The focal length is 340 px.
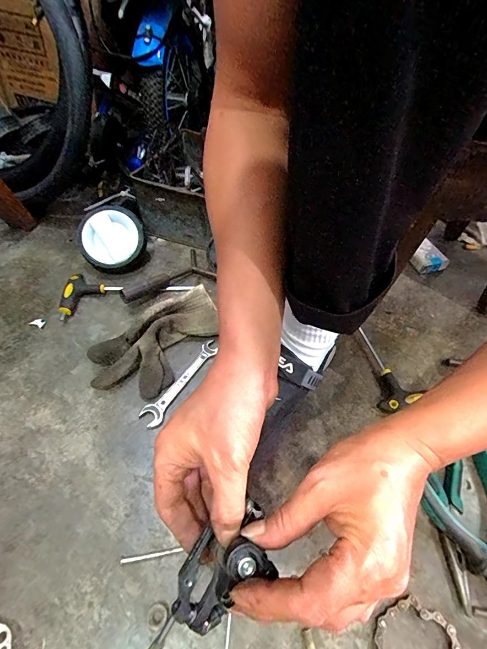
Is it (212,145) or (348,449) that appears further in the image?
(212,145)

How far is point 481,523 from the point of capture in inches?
14.66

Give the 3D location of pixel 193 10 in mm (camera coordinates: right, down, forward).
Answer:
(-82, -517, 559)

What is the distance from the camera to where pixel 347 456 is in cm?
23.1

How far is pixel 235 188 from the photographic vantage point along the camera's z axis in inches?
11.13

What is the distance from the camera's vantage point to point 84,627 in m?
0.303

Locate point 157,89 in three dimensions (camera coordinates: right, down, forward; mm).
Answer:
(-156, -427, 617)

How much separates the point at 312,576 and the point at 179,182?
709mm

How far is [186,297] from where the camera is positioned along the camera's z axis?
1.684ft

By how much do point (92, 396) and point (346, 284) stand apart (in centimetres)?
35.0

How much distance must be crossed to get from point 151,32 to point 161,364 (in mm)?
548

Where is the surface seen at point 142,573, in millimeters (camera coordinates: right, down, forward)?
(-98, 242, 329)

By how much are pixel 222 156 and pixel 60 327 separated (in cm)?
36.7

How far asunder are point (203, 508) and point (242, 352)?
13.5 cm

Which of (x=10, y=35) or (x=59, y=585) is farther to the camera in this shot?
(x=10, y=35)

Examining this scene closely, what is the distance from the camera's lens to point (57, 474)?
38.1cm

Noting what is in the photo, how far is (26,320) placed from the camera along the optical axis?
508 millimetres

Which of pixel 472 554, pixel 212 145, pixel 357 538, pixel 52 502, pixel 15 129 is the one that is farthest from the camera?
pixel 15 129

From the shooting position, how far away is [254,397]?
23.9cm

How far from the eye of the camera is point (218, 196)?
0.285 meters

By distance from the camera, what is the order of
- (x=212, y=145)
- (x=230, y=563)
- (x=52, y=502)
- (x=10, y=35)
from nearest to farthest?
1. (x=230, y=563)
2. (x=212, y=145)
3. (x=52, y=502)
4. (x=10, y=35)

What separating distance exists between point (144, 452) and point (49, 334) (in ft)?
0.780

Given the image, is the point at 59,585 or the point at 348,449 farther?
the point at 59,585
